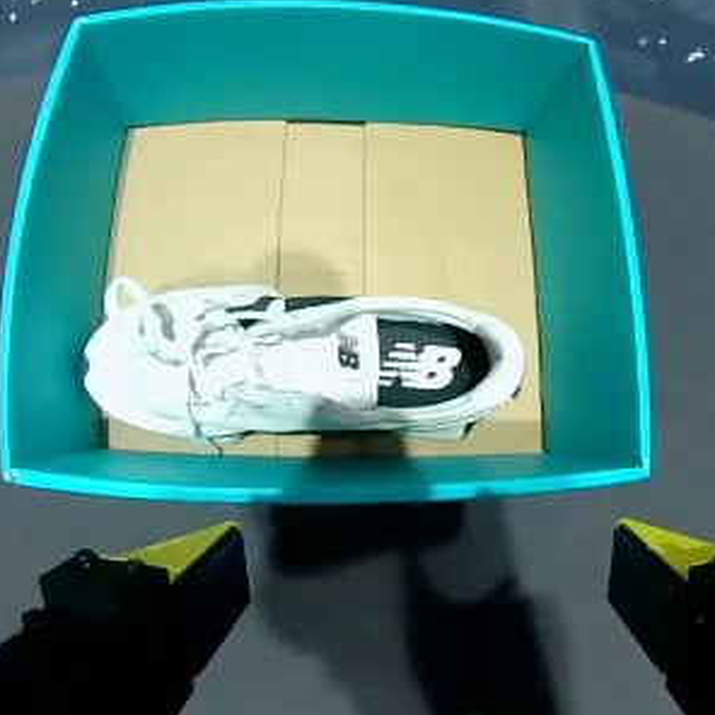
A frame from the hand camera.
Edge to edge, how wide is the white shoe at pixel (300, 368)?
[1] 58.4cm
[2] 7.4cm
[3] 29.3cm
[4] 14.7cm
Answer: 2
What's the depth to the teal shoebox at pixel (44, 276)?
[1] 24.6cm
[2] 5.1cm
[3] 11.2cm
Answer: 1
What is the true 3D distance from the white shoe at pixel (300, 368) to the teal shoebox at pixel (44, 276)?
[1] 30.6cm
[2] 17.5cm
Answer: 2
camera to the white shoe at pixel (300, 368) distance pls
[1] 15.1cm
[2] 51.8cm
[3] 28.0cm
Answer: 3
